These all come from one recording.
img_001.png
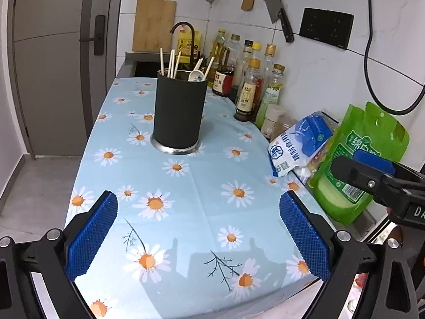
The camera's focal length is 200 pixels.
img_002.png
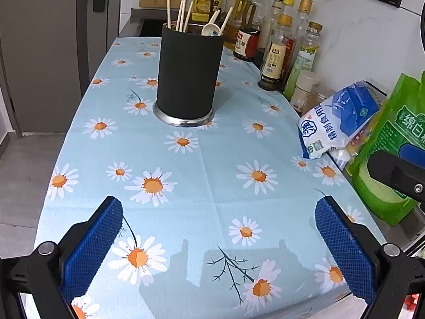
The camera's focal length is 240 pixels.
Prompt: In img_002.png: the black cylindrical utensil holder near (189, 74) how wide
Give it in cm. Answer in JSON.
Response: {"result_cm": 10.0}

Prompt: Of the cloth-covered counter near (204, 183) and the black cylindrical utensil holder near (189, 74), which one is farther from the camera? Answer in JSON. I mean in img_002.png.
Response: {"result": "black cylindrical utensil holder"}

